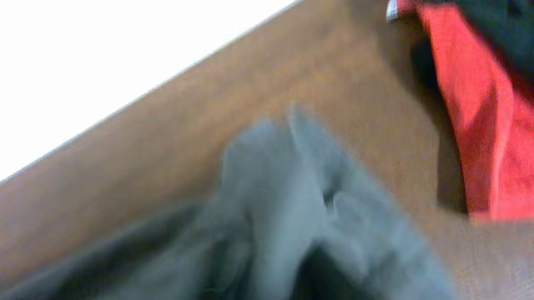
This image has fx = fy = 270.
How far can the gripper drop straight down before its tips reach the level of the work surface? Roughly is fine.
approximately 13 centimetres

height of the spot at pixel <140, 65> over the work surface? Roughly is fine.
approximately 3 centimetres

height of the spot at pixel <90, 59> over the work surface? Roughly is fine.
approximately 7 centimetres

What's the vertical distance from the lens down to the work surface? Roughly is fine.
approximately 22 centimetres

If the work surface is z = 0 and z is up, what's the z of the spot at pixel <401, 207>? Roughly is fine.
approximately 0 centimetres

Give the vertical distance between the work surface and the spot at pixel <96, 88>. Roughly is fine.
approximately 4 centimetres

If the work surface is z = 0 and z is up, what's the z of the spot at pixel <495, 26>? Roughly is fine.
approximately 5 centimetres

